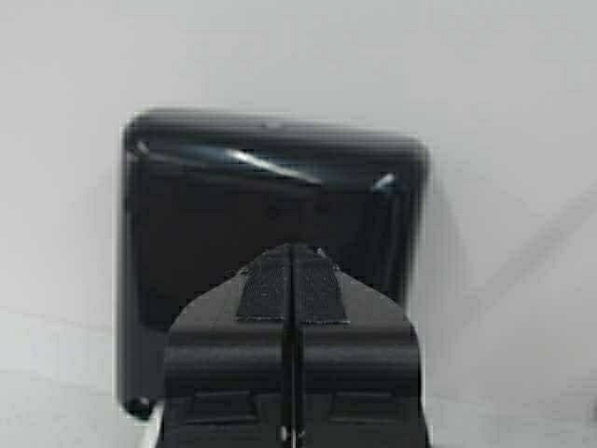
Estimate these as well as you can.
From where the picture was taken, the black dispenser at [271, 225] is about 58.2cm away.
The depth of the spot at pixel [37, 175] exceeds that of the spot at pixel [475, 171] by 10.8cm.
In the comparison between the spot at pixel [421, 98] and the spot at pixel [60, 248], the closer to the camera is the spot at pixel [421, 98].
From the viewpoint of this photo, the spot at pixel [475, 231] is 70.7cm away.
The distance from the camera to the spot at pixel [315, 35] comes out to 67.2cm.
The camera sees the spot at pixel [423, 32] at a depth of 65.2cm.
